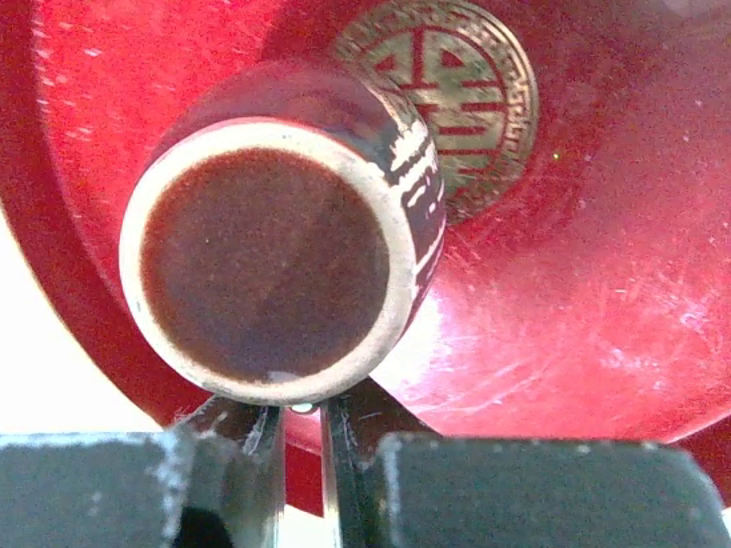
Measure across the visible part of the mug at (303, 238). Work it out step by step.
Physical size ≈ 4.5 cm
Edge pixels: (152, 156), (420, 301)
Apparent size = √((420 - 152)² + (301 - 156)²) = 305 px
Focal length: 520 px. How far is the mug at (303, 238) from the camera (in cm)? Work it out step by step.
Distance = focal length × physical size / apparent size = 520 × 4.5 / 305 = 7.7 cm
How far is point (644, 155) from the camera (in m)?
0.148
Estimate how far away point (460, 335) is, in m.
0.184
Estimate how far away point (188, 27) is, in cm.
17.0
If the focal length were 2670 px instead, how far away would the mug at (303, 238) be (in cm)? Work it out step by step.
Distance = focal length × physical size / apparent size = 2670 × 4.5 / 305 = 39.4 cm
